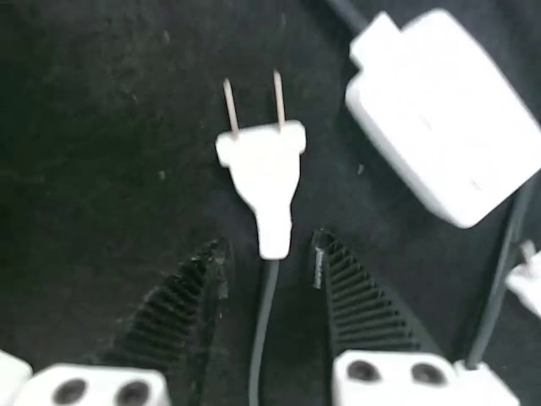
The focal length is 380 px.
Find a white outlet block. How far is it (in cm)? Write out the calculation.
Location: (444, 114)
Edge pixels: (368, 25), (509, 195)
Apparent size = √((509 − 368)² + (195 − 25)²) = 221 px
Physical size ≈ 5.6 cm
Distance from the camera = focal length × physical size / apparent size = 380 × 5.6 / 221 = 9.6 cm
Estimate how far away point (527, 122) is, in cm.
9.5
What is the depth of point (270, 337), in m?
0.135
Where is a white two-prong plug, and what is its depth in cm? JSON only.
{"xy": [262, 169], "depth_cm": 11.0}
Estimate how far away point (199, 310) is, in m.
0.096
